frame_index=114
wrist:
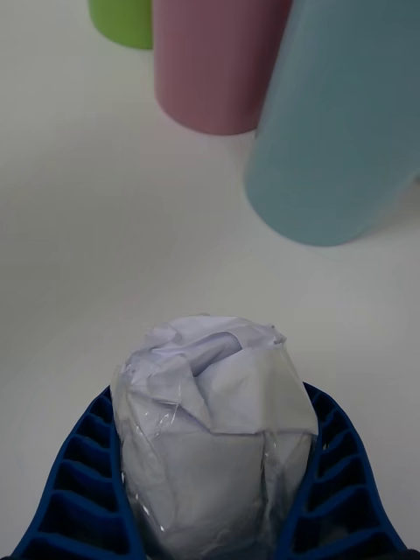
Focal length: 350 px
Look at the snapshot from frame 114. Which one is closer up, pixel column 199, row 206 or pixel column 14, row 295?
Pixel column 14, row 295.
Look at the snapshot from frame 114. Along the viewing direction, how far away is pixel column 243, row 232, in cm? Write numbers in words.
Thirty-three centimetres.
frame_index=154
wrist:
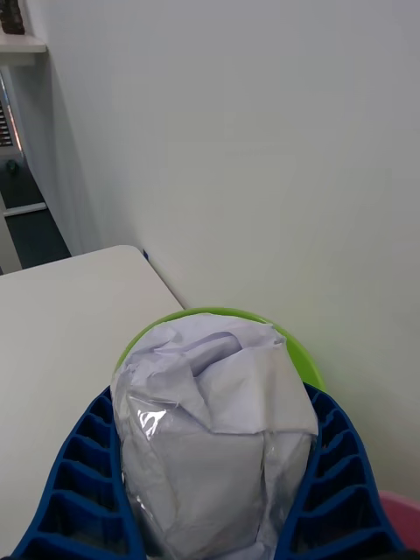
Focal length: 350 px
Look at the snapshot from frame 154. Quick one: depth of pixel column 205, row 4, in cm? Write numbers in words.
Thirty-six centimetres.
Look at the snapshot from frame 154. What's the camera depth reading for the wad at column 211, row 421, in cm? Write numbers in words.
Nine centimetres.
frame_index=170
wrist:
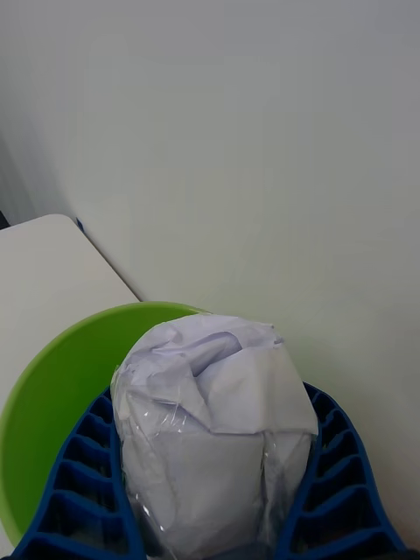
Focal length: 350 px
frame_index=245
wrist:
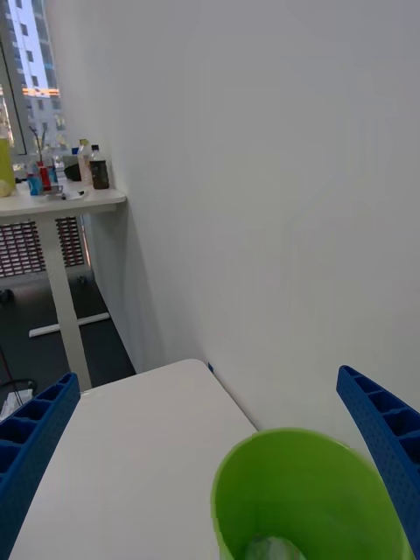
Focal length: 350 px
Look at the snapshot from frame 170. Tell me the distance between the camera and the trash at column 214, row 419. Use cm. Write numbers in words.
Nine centimetres.
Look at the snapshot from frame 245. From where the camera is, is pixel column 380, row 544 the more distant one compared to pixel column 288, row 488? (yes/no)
No.
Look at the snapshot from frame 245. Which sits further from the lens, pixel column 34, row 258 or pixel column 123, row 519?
Pixel column 34, row 258.
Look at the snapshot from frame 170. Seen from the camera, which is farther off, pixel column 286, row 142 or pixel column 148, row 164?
Pixel column 148, row 164.
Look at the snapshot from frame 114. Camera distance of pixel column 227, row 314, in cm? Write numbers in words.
Thirty centimetres.
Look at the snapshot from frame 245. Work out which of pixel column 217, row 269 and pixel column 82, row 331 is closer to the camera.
Pixel column 217, row 269.
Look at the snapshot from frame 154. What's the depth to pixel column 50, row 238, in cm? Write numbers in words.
Two hundred twenty-nine centimetres.
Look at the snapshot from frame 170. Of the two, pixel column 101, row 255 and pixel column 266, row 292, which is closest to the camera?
Pixel column 266, row 292.
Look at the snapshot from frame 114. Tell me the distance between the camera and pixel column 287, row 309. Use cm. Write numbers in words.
Thirty-one centimetres.
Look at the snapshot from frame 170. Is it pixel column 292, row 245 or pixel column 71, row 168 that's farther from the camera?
Pixel column 71, row 168.
